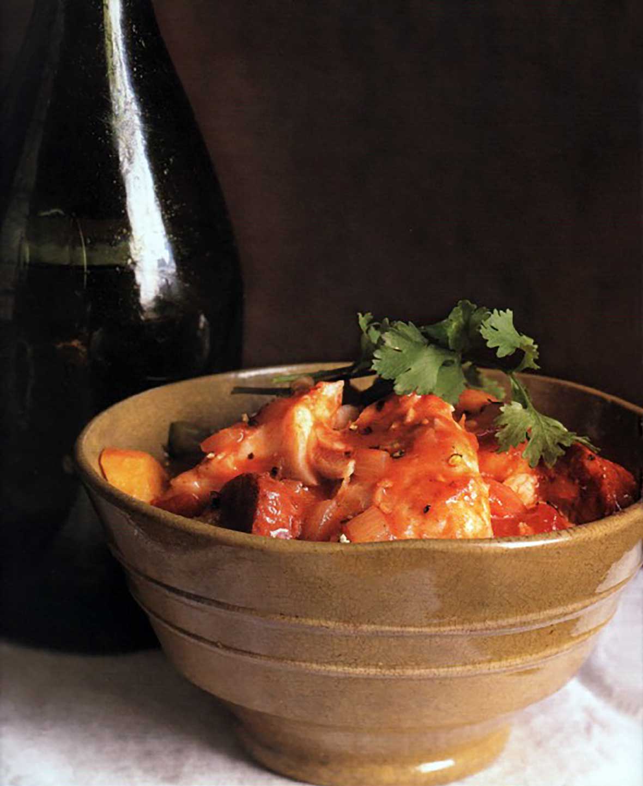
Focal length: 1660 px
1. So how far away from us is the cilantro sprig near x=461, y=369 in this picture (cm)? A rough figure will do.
Approximately 48 cm
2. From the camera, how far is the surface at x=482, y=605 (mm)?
Approximately 412 mm
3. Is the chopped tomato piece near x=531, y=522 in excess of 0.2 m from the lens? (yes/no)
Yes
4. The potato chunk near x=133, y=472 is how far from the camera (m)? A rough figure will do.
Approximately 0.47 m
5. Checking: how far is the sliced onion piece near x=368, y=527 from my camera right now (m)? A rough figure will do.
Approximately 0.42 m
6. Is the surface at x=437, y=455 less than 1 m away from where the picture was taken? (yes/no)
Yes
